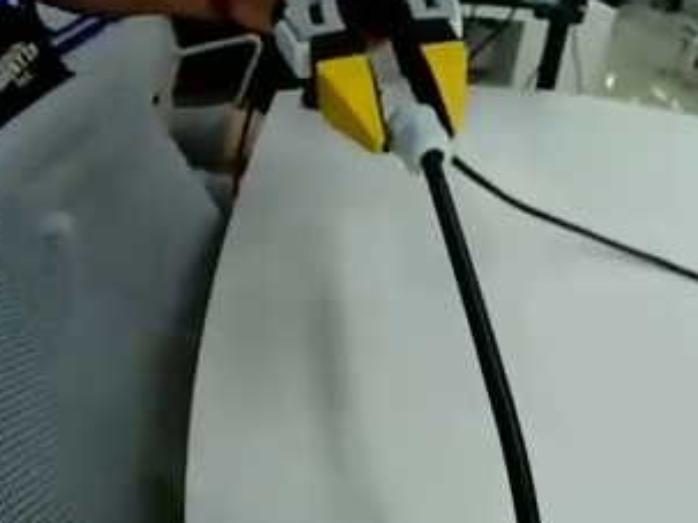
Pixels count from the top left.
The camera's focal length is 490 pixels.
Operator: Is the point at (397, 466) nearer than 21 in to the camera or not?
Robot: Yes
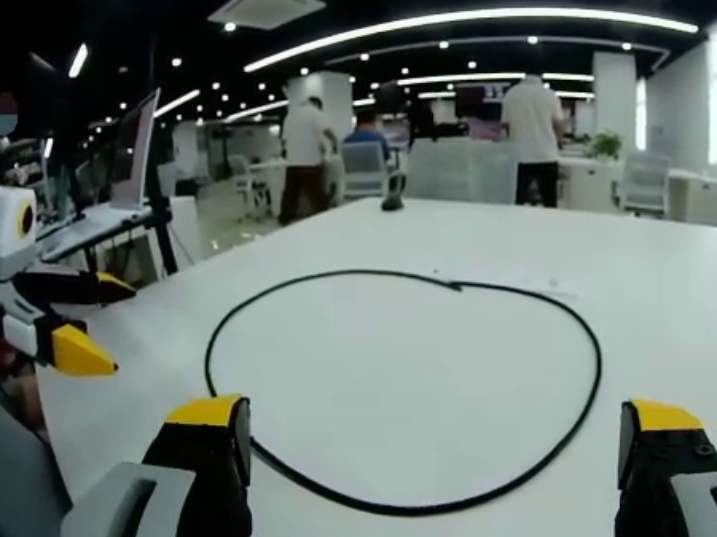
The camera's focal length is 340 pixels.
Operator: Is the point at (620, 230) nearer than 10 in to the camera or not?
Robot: No
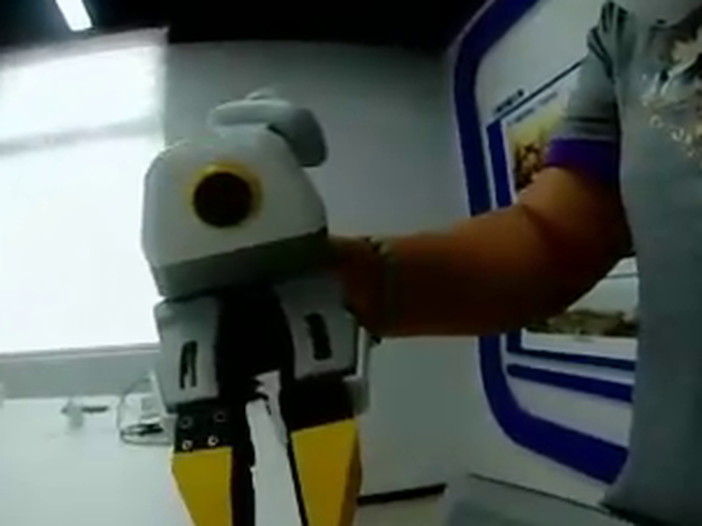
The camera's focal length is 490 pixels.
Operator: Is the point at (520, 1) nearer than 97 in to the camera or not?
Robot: Yes
